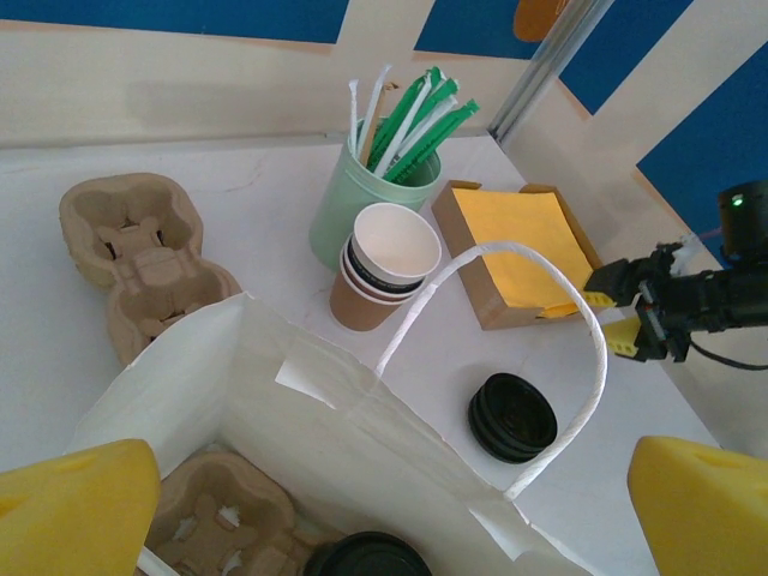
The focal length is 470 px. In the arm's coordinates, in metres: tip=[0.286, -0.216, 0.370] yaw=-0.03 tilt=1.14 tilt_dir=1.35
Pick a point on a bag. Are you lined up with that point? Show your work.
Bag: at (313, 409)
Going straight down, the gripper lands: below the picture
Error right in the picture ≈ 0.017 m
Error up in the picture ≈ 0.076 m
Picture right, in the arm's axes = (cos(yaw), sin(yaw)) = (cos(-0.03), sin(-0.03)) = (1.000, -0.030)
Picture up, in the arm's axes = (-sin(yaw), cos(yaw)) = (0.030, 1.000)
Move = error right × picture right + error up × picture up = 0.017 × (1.000, -0.030) + 0.076 × (0.030, 1.000) = (0.019, 0.075) m
Goal = tip + move = (0.286, -0.216) + (0.019, 0.075) = (0.305, -0.141) m
Length of the move = √(0.019² + 0.075²) = 0.077 m
Lined up (within 0.02 m)? 0.077 ≥ 0.02, so no
